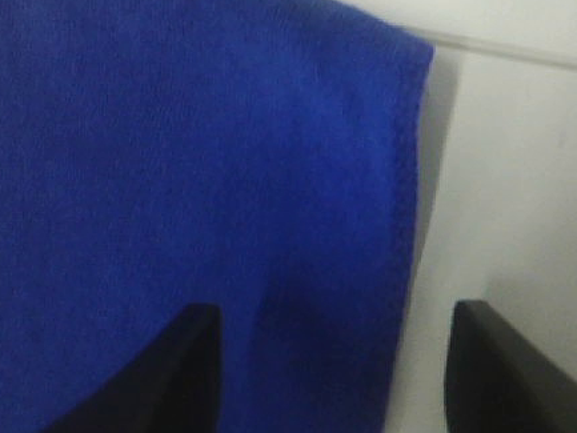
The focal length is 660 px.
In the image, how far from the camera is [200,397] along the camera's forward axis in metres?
0.107

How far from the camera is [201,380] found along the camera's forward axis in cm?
10.7

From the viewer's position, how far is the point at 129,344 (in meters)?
0.142

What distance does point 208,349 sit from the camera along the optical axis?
111 mm

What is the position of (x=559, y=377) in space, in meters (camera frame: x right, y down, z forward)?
(0.036, 0.022, 0.090)

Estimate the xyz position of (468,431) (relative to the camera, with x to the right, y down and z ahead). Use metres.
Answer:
(0.029, 0.034, 0.108)

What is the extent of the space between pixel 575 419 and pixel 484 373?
2.0 centimetres

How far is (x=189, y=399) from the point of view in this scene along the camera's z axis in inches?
3.97

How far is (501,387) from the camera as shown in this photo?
9.2 cm

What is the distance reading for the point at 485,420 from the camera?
0.099 metres

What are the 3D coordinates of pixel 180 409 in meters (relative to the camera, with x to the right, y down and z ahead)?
(-0.015, 0.027, 0.096)

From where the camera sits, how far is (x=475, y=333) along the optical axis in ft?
0.338

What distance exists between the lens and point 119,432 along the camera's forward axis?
0.260 feet
